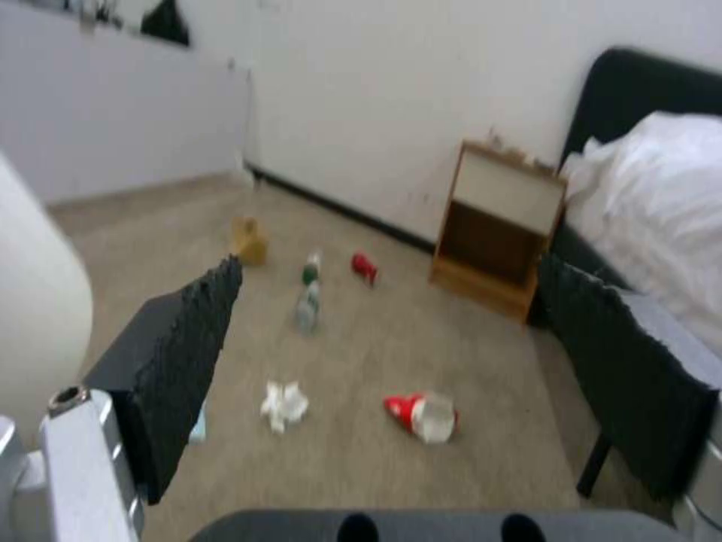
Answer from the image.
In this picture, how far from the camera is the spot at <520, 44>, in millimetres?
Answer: 1480 millimetres
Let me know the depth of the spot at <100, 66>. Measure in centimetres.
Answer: 110.9 centimetres
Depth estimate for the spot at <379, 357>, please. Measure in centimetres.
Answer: 96.4 centimetres
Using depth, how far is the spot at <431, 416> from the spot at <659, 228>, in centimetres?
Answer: 53.2 centimetres
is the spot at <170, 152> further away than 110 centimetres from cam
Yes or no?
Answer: yes
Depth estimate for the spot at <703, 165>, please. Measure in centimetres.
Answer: 69.0 centimetres
